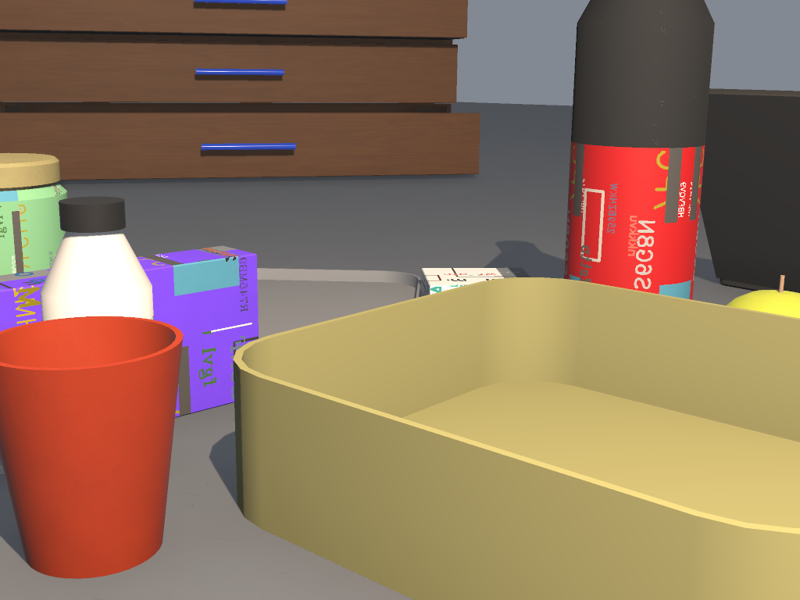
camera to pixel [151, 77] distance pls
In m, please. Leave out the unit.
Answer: 1.81
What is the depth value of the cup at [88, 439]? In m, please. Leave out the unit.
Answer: 0.38
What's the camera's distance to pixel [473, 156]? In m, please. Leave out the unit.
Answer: 1.82
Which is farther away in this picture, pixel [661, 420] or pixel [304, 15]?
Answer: pixel [304, 15]
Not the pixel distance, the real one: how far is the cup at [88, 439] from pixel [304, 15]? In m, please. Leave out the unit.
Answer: 1.51
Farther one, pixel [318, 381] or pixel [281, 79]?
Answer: pixel [281, 79]
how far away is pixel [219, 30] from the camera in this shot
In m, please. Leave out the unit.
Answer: 1.76
